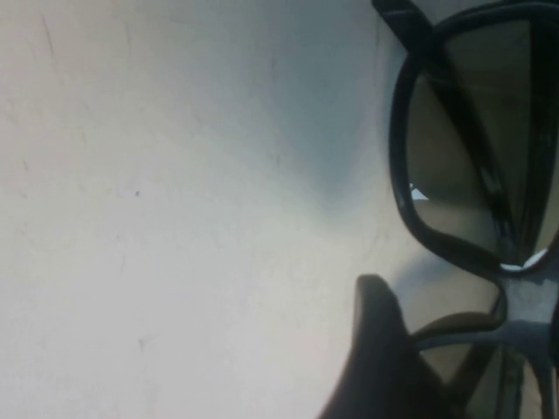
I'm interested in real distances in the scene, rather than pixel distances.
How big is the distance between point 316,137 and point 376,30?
1.15 inches

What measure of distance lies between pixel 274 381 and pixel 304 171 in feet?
0.23

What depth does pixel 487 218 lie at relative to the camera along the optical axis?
0.461 ft

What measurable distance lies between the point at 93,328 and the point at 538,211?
12.8 cm

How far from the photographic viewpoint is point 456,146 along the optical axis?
5.34 inches

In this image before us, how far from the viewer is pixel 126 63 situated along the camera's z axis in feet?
0.42

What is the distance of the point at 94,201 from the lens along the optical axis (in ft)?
0.47

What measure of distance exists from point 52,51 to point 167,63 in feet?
0.09

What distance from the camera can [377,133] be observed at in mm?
137

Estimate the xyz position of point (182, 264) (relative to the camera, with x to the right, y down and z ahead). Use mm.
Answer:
(-25, 14, 150)

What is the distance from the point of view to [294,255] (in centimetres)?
14.9

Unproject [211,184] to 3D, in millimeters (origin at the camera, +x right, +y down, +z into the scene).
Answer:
(-16, -8, 141)

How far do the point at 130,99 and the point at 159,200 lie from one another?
0.03 m

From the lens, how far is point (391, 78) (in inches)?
5.18

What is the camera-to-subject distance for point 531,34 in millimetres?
124

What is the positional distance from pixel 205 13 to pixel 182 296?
77mm

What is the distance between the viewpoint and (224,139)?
0.14 metres

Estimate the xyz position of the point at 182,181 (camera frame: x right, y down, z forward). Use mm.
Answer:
(-24, -9, 141)

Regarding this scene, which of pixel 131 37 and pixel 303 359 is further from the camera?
pixel 303 359
